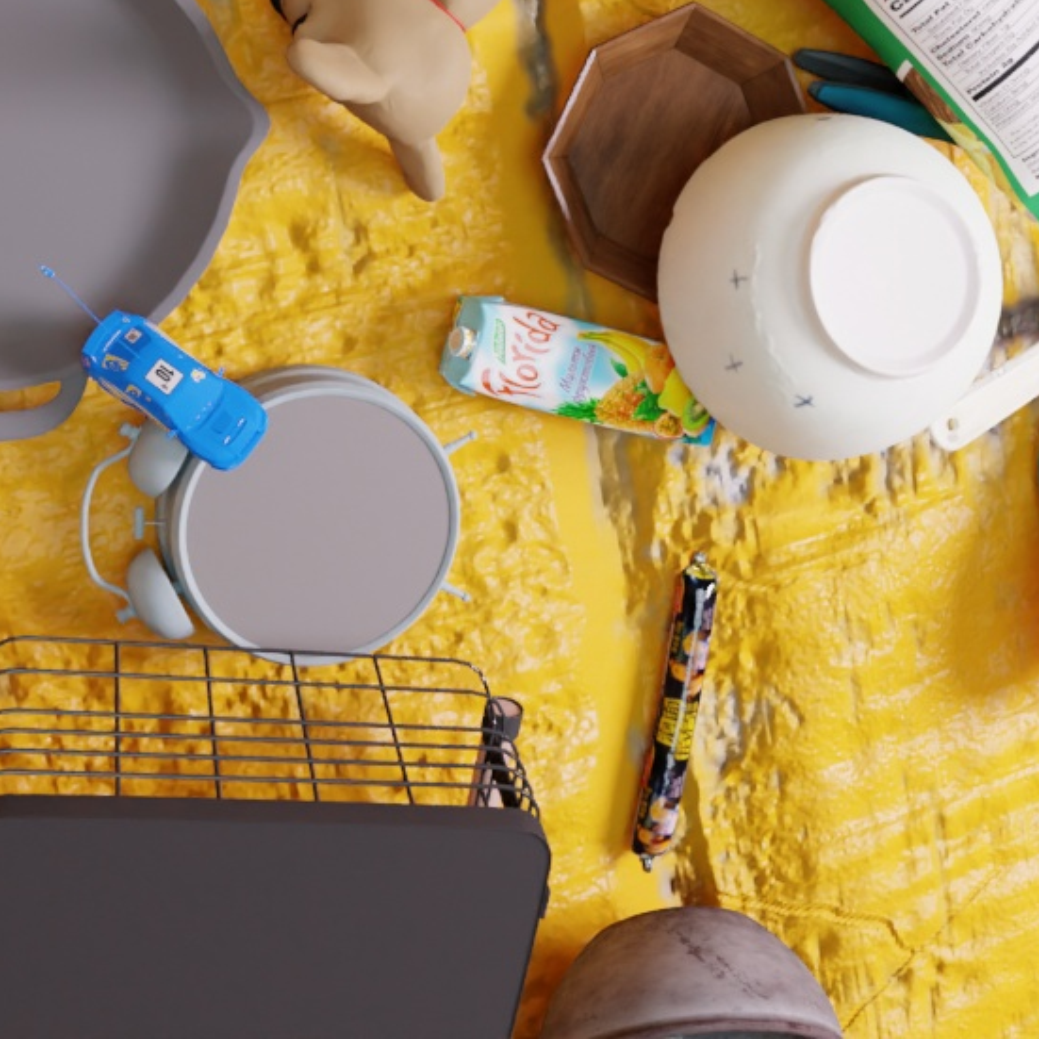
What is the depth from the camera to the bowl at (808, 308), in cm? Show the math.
Edges: (830, 114), (830, 461)
Physical size parallel to the image plane ≈ 14.7 cm
Apparent size = 461 - 114 = 347 px
Focal length ≈ 1730 px
Distance from the camera = focal length × physical size / apparent size = 1730 × 14.7 / 347 = 73.3 cm
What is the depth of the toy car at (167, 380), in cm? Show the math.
Edges: (40, 271), (265, 431)
Physical size parallel to the image plane ≈ 10.4 cm
Apparent size = √((265 - 40)² + (431 - 271)²) = 276 px
Distance from the camera = focal length × physical size / apparent size = 1730 × 10.4 / 276 = 65.2 cm
